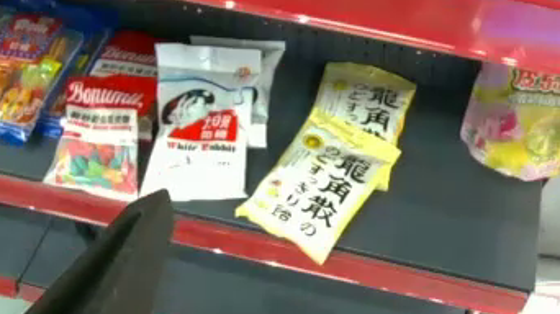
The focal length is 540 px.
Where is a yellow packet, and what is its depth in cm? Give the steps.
Position in the image: (313, 192)
Edge pixels: (282, 157), (355, 210)
Apparent size = sqrt((355 - 282)**2 + (210 - 157)**2) = 90 px
Physical size ~ 12.0 cm
Distance = focal length * physical size / apparent size = 540 * 12.0 / 90 = 72.0 cm
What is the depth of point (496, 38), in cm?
30.3
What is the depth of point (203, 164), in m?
0.688
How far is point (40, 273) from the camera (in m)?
1.079
